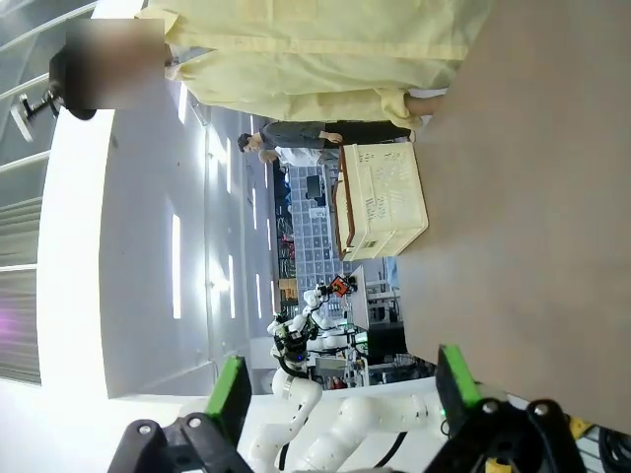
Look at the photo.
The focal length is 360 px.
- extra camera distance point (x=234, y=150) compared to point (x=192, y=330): 6.3 ft.
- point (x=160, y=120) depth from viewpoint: 10.2 ft.
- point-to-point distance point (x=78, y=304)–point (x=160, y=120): 6.4 ft.
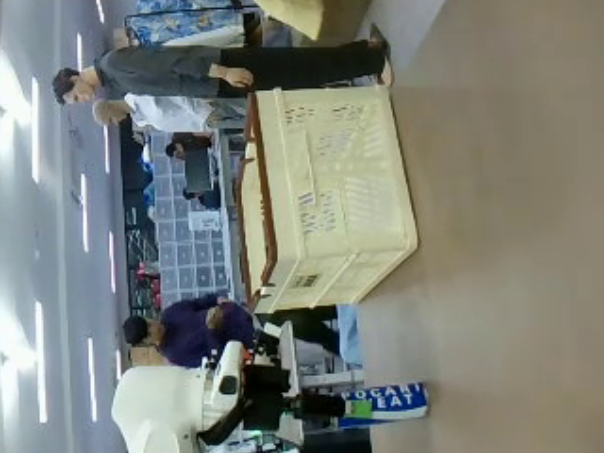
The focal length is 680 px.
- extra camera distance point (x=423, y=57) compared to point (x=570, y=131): 1.0 ft.
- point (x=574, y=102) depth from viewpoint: 1.7 ft.
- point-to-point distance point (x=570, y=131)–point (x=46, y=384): 16.4 ft.
